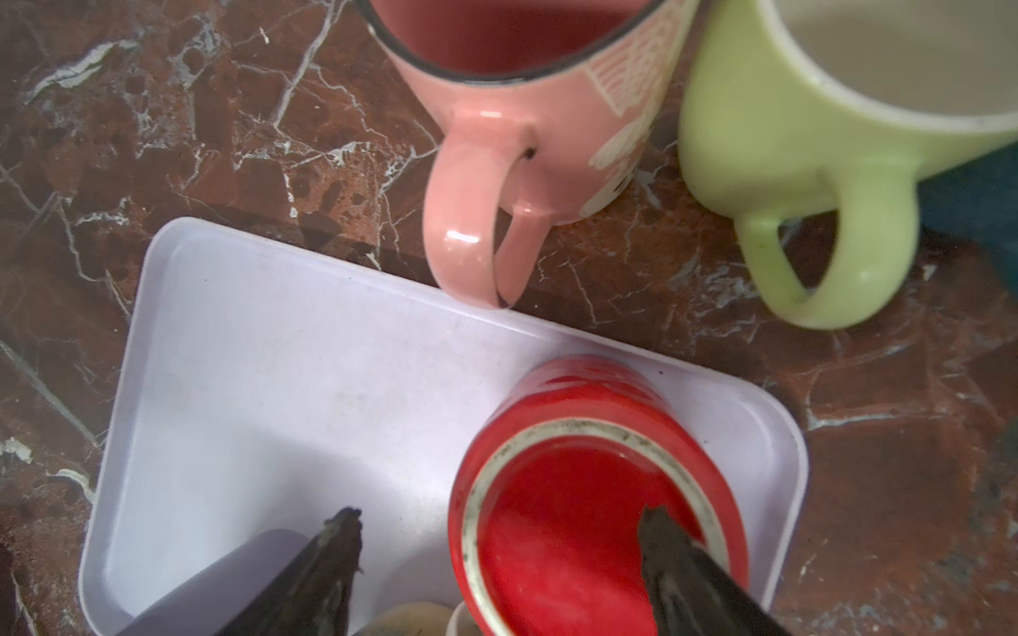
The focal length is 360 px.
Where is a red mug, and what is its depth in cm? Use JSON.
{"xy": [581, 451], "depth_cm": 9.9}
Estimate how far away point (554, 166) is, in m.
0.110
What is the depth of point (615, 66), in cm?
7.5
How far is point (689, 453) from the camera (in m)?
0.092
